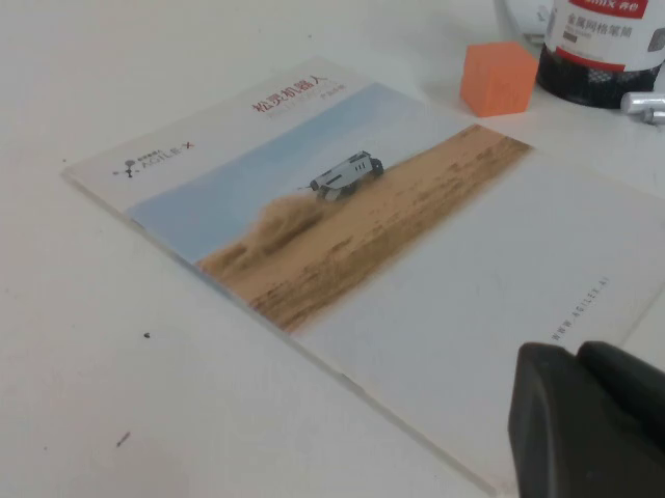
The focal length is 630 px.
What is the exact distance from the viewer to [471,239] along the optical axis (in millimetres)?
343

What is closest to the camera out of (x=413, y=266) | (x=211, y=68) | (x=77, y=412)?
(x=77, y=412)

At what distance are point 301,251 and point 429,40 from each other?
0.991 ft

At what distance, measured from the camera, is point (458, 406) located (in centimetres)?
26.0

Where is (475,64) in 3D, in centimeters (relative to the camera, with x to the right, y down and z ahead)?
(10.5, -13.6, 44.6)

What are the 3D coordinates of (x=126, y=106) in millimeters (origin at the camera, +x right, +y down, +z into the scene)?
(-146, -111, 464)

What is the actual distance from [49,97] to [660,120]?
43.8 cm

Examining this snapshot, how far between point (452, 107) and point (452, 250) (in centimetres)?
16.4

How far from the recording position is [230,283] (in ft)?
1.042

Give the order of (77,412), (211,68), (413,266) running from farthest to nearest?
(211,68)
(413,266)
(77,412)

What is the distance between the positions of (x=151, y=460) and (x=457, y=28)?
472 mm

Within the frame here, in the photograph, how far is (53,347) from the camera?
0.288 metres

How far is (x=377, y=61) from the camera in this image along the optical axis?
0.520 meters

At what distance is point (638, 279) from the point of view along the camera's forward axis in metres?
0.318

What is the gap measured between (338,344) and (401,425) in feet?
0.162

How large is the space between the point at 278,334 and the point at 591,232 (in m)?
0.183

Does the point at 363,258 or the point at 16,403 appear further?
the point at 363,258

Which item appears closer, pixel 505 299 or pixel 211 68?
pixel 505 299

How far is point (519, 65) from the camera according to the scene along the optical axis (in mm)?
431

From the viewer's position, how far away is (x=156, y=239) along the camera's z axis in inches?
13.61

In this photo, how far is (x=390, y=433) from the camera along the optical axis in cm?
25.1

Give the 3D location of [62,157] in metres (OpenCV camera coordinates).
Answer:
(-0.170, -0.065, 0.410)

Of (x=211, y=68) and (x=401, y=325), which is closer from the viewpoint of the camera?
(x=401, y=325)
